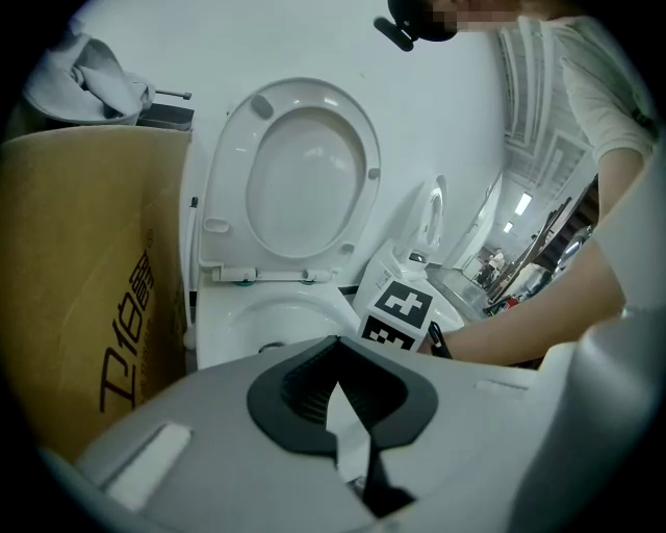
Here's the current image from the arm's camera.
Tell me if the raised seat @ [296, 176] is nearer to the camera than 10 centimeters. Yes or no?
no

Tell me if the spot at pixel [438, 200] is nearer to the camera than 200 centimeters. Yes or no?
yes

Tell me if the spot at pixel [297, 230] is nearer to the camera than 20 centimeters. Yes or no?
no

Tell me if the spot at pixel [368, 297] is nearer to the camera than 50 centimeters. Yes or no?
no

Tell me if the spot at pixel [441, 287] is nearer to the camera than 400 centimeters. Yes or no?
yes

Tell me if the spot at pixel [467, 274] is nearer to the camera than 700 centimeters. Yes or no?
yes

